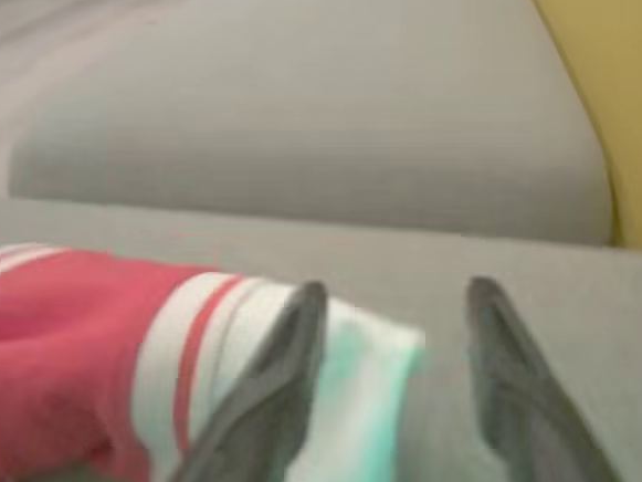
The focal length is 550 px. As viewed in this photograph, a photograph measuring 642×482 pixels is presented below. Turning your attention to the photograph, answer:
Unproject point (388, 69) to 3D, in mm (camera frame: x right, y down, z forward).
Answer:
(67, -168, 531)

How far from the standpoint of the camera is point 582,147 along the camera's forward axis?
1.521 ft

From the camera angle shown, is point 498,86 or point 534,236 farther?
point 498,86

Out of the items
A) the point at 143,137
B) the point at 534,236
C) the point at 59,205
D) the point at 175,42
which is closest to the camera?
the point at 59,205

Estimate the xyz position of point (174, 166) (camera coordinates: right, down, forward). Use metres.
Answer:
(-0.122, -0.063, 0.483)

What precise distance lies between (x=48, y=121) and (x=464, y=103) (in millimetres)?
375

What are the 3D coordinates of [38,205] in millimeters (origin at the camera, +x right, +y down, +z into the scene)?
(-170, -22, 354)

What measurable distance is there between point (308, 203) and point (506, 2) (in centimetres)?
52.7

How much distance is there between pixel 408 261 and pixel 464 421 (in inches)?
4.07

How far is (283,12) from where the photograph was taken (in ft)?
2.23

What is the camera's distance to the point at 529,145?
45.2cm

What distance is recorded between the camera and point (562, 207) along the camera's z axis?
443 mm

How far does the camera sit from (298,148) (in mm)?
465

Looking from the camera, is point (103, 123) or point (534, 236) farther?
point (103, 123)

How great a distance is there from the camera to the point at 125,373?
5.69 inches

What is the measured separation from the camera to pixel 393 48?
0.57m

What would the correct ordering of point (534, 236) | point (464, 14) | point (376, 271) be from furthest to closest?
point (464, 14) > point (534, 236) > point (376, 271)

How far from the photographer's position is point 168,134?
0.49 meters

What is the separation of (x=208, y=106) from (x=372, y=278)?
300 mm

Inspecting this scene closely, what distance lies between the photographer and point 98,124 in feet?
1.66

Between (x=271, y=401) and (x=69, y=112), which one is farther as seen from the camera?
(x=69, y=112)

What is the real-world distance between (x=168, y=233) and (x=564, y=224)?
0.32m

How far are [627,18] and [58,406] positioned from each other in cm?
57.7
